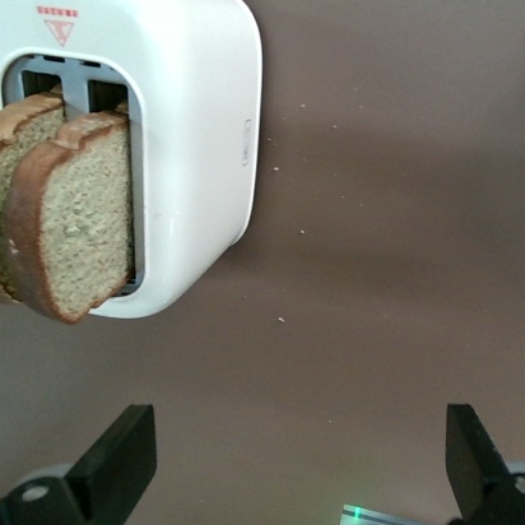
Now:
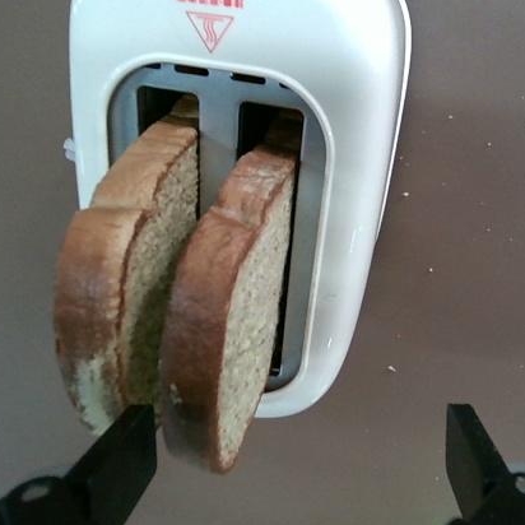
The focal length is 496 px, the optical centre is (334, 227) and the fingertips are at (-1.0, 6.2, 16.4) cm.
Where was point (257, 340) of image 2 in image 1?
[96, 238]
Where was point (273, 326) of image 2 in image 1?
[120, 239]
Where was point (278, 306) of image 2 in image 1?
[124, 225]
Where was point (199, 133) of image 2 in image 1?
[63, 102]
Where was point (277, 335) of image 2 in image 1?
[129, 250]
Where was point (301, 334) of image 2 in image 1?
[143, 248]
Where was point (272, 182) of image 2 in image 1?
[94, 126]
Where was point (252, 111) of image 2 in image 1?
[106, 90]
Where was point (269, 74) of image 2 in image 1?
[100, 60]
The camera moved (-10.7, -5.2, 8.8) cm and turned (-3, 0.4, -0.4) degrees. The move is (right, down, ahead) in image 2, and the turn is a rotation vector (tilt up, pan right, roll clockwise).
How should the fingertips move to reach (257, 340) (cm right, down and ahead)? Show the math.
In image 1: (96, 238)
Lens distortion: small
Corrected for the turn = (96, 238) rotated by (3, -0.4, 0.4) degrees = (92, 210)
Shift in x = 92 − 257 = -165 px
Pixels from centre = 92 − 334 = -242 px
Depth = (focal length × move right − pixels from centre × move ahead) ÷ shift = (496 × (-10.7) − (-242) × 8.8) ÷ (-165) = (-5307.2 − (-2129.6)) ÷ (-165) = -3177.6 ÷ (-165) = 19.3 cm
Right of the camera = (x − centre x) × depth ÷ focal length = (257 − 334) × 19.3 ÷ 496 = -3.0 cm
Down from the camera = (y − centre y) × depth ÷ focal length = (340 − 227) × 19.3 ÷ 496 = 4.4 cm
Offset = (right, down, depth) − fingertips = (-3.0, 4.4, 19.3) − (-1.0, 6.2, 16.4) = (-2.0, -1.8, 2.9) cm
Would the fingertips close on that exact spot? no
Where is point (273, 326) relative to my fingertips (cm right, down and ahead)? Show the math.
In image 1: (120, 239)
Lens distortion: small
Corrected for the turn = (120, 239) rotated by (3, -0.4, 0.4) degrees = (116, 212)
Shift in x = 116 − 273 = -157 px
Pixels from centre = 116 − 334 = -218 px
Depth = (focal length × move right − pixels from centre × move ahead) ÷ shift = (496 × (-10.7) − (-218) × 8.8) ÷ (-157) = (-5307.2 − (-1918.4)) ÷ (-157) = -3388.8 ÷ (-157) = 21.6 cm
Right of the camera = (x − centre x) × depth ÷ focal length = (273 − 334) × 21.6 ÷ 496 = -2.7 cm
Down from the camera = (y − centre y) × depth ÷ focal length = (326 − 227) × 21.6 ÷ 496 = 4.3 cm
Offset = (right, down, depth) − fingertips = (-2.7, 4.3, 21.6) − (-1.0, 6.2, 16.4) = (-1.7, -1.9, 5.2) cm
Would the fingertips close on that exact spot? no
